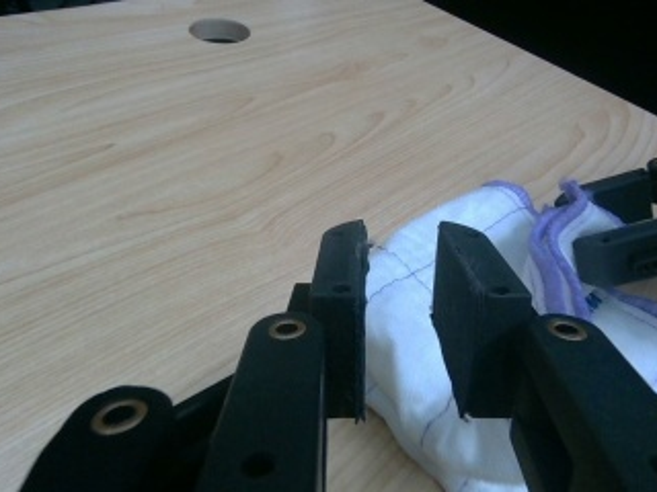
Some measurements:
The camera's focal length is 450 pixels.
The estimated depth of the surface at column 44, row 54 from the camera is 32 centimeters.
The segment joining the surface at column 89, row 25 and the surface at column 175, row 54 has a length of 8 centimeters.
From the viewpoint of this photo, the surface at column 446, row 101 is 34 centimeters away.
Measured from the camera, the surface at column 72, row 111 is 28 centimeters away.
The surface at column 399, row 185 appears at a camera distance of 27 centimeters.
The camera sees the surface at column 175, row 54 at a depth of 35 centimeters.
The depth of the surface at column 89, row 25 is 36 centimeters.
